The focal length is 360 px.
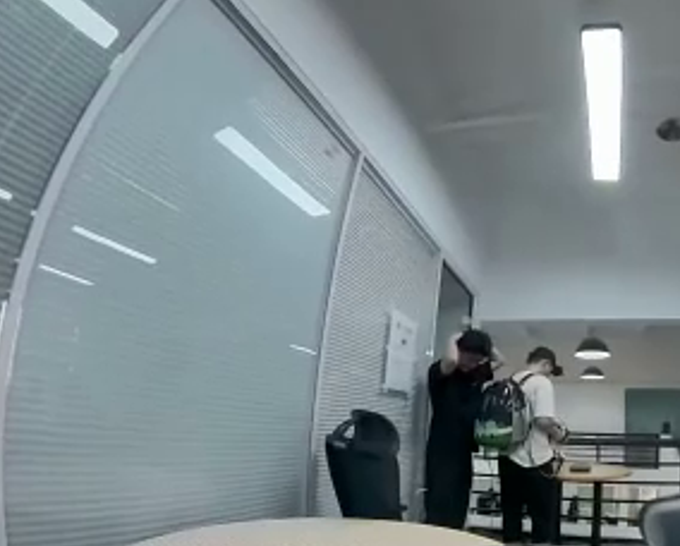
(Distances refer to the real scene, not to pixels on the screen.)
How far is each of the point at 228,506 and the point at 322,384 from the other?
0.618m

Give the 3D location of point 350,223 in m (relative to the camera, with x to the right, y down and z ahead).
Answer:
(0.048, -0.235, 1.860)

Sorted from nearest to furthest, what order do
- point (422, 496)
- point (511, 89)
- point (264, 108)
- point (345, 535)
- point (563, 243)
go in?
point (345, 535), point (264, 108), point (422, 496), point (511, 89), point (563, 243)

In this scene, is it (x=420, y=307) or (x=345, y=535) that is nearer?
(x=345, y=535)

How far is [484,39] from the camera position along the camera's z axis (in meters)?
2.292

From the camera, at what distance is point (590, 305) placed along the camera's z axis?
2727mm

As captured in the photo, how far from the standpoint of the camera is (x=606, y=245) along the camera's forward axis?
2818 mm

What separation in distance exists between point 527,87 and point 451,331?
208.6cm

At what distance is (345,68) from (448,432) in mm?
2114

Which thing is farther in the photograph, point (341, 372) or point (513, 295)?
point (513, 295)

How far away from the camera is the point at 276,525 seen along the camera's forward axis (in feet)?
3.191

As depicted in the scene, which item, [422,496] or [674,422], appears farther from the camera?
[674,422]

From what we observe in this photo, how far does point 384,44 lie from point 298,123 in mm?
984

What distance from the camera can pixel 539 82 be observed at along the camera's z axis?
241.0cm

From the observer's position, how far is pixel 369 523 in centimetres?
99.7

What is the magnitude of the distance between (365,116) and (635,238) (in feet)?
8.684

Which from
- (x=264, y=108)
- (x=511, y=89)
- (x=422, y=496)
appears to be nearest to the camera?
(x=264, y=108)

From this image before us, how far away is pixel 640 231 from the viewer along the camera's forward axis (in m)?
2.656

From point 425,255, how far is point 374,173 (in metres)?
0.721

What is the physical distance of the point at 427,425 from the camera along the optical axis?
2.287 m

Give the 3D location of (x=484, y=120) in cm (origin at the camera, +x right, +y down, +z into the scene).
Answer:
(86.9, -105.7, 231.8)

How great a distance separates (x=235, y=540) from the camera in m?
0.836

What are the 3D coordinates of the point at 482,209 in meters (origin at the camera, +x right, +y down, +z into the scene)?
(1.373, -0.695, 3.569)
